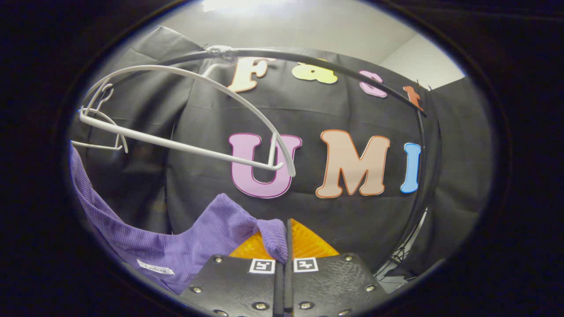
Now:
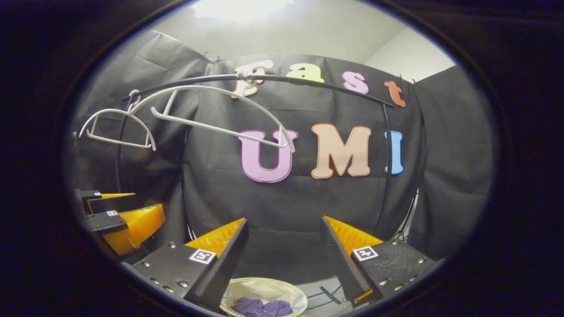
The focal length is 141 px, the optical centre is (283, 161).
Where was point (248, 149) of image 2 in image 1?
[240, 156]
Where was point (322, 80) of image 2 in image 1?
[335, 77]
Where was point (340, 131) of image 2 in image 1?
[355, 140]
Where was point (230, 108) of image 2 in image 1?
[224, 105]
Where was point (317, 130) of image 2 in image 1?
[327, 137]
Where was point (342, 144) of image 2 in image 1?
[356, 157]
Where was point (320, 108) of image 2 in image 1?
[333, 110]
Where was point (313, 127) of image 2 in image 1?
[323, 134]
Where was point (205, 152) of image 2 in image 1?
[191, 156]
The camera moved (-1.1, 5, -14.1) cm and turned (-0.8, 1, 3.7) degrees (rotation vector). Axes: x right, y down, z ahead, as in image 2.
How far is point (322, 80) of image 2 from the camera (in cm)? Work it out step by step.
In image 1: (335, 77)
Lens distortion: too large to triangulate
Depth by eye ~ 70.7 cm
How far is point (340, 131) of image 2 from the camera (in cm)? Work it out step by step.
In image 1: (355, 140)
Lens distortion: too large to triangulate
Depth by eye ~ 67.3 cm
